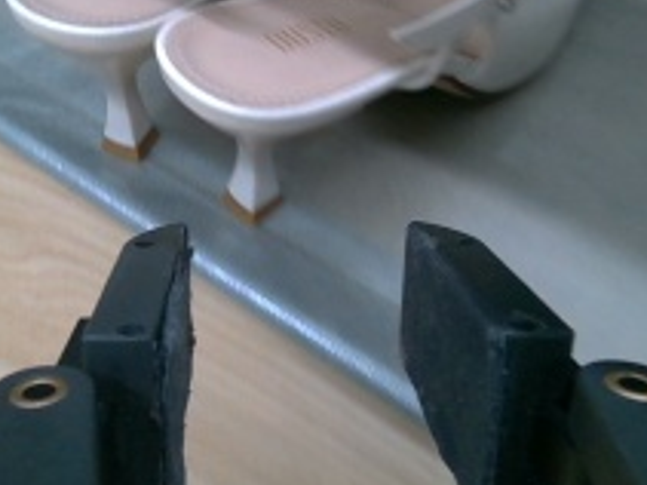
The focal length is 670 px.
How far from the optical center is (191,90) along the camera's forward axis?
0.160 m

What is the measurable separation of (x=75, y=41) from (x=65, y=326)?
8.6cm

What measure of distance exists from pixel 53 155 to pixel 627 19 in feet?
0.756

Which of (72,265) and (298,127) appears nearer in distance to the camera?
(298,127)

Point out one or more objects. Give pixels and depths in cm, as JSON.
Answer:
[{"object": "sandals", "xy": [317, 47], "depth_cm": 17.8}]

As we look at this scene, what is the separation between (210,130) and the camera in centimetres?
24.2

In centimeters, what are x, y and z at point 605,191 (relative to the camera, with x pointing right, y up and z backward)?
(9.4, 1.7, -23.6)

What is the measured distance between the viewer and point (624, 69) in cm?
26.7

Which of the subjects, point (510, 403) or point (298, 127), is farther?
point (298, 127)

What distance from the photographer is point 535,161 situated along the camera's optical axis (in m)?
0.242

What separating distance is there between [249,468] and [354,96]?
0.103 m

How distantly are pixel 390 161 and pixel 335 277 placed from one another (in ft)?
0.169

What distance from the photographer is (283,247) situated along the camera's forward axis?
0.217 m

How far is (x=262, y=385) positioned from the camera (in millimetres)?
195

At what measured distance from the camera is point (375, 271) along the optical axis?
215mm

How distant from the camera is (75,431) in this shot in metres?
0.061

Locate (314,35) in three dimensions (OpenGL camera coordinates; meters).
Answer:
(-0.003, 0.056, -0.181)

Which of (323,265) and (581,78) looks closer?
(323,265)
